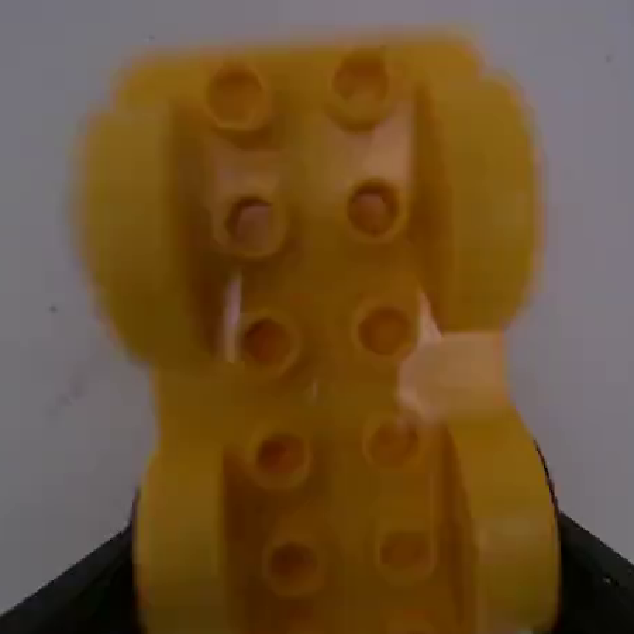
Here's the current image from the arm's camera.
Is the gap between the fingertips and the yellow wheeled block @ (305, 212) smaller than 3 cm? no
